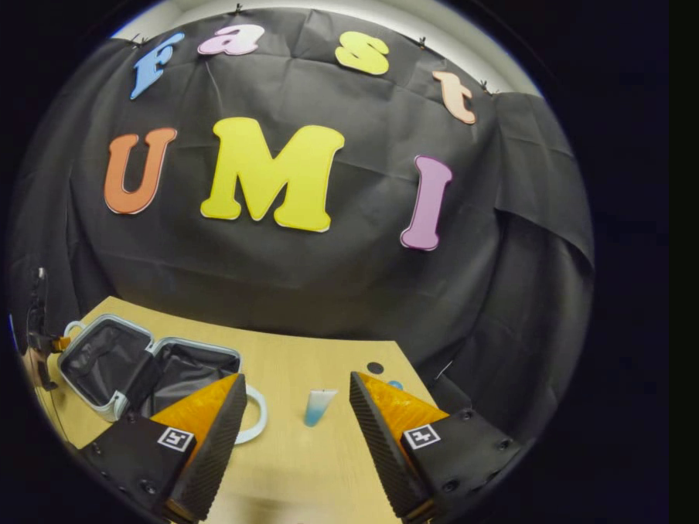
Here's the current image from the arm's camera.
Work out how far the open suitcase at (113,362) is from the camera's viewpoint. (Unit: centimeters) 34.3 centimeters.
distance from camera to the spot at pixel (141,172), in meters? 0.550 meters.
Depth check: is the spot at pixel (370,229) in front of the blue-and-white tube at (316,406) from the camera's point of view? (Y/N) N.
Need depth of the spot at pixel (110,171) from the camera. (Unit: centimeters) 51.1 centimeters.
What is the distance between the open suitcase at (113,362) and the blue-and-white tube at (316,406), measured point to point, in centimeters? 48.8 centimeters.
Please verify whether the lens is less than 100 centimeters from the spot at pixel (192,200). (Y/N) Y.
